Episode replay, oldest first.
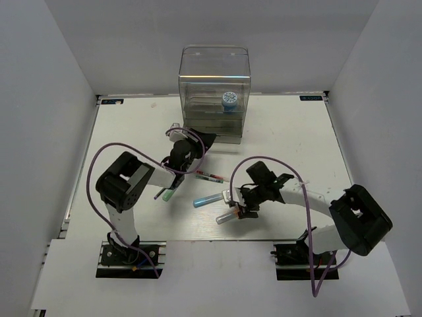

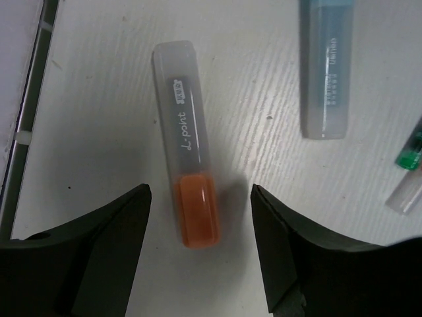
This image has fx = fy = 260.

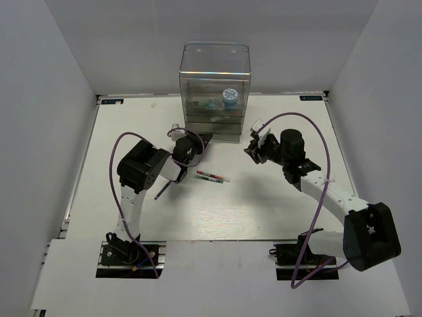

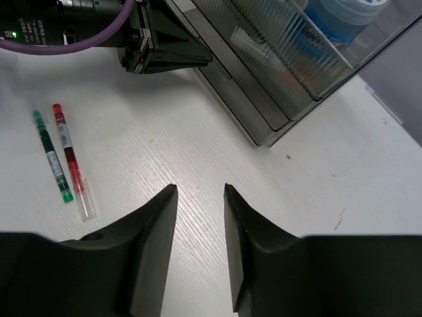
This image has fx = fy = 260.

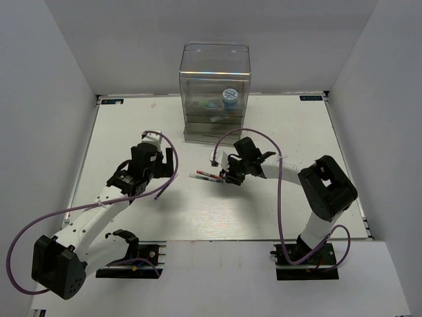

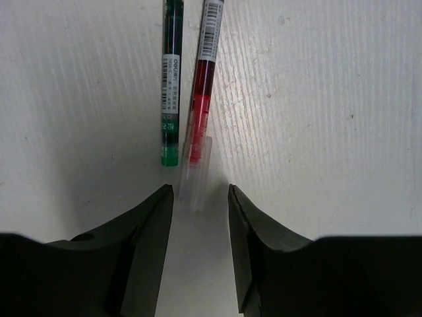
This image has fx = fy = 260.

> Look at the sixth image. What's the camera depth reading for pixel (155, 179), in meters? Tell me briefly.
By my estimate, pixel (155, 179) is 0.151 m from the camera.
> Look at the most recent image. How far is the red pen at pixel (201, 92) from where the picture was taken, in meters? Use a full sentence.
The camera depth at the red pen at pixel (201, 92) is 0.137 m.
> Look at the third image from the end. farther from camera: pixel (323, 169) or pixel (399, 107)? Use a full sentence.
Seen from the camera, of pixel (323, 169) and pixel (399, 107) the further one is pixel (399, 107).
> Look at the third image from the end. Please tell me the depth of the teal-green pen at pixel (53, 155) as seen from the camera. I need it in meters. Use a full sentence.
The camera sees the teal-green pen at pixel (53, 155) at a depth of 0.282 m.
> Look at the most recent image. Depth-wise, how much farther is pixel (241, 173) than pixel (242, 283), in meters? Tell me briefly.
Depth-wise, pixel (241, 173) exceeds pixel (242, 283) by 0.067 m.
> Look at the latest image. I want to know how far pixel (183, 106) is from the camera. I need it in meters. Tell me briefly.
The camera is separated from pixel (183, 106) by 0.144 m.
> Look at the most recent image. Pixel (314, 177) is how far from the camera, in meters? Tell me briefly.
The camera sees pixel (314, 177) at a depth of 0.161 m.
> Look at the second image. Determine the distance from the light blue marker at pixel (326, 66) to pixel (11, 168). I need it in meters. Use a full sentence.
The distance from the light blue marker at pixel (326, 66) to pixel (11, 168) is 0.190 m.
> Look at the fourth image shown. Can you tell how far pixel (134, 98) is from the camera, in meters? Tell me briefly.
The distance from the camera to pixel (134, 98) is 0.336 m.
